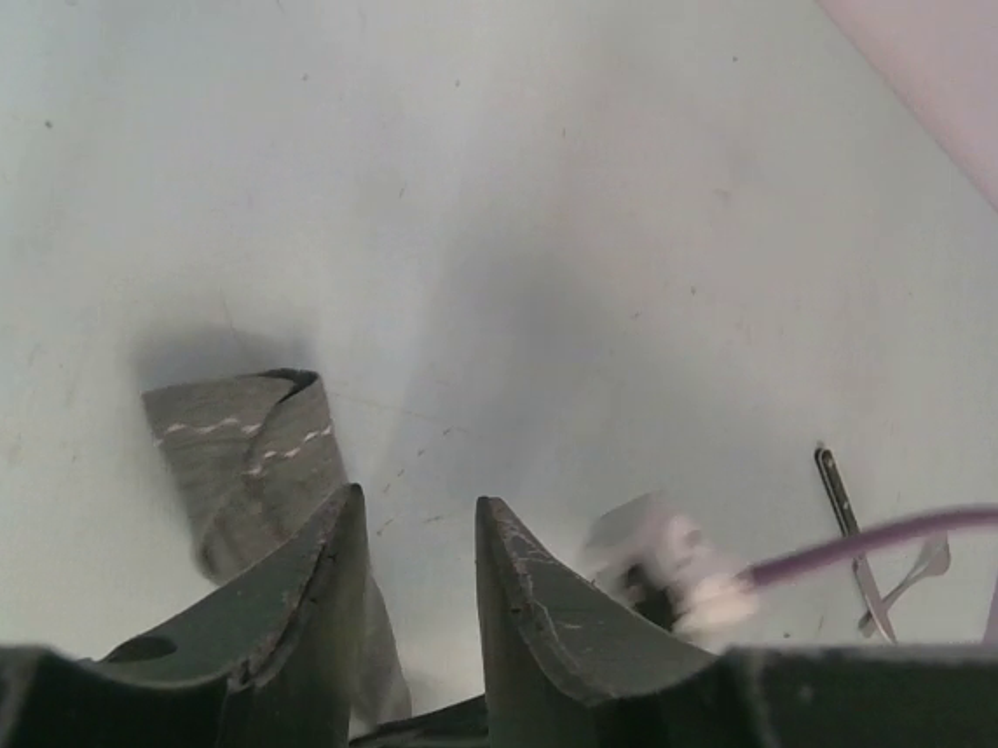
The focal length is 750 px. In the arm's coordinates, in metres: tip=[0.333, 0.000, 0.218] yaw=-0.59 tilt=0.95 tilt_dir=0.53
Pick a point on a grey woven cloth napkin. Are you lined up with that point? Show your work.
Grey woven cloth napkin: at (246, 436)
Spot straight below the gripper: (180, 441)
Offset right in the image: about 0.030 m
Offset up in the image: about 0.001 m
Image right, in the arm's axes = (cos(yaw), sin(yaw)) = (cos(-0.59), sin(-0.59)) = (0.831, -0.556)
Image up, in the arm's axes = (-sin(yaw), cos(yaw)) = (0.556, 0.831)
Move = offset right * image right + offset up * image up = 0.030 * (0.831, -0.556) + 0.001 * (0.556, 0.831) = (0.025, -0.016) m
Target = tip + move = (0.333, 0.000) + (0.025, -0.016) = (0.358, -0.016) m
Length of the move = sqrt(0.025^2 + (-0.016)^2) = 0.030 m
Lined up (within 0.02 m)? 0.030 >= 0.02, so no
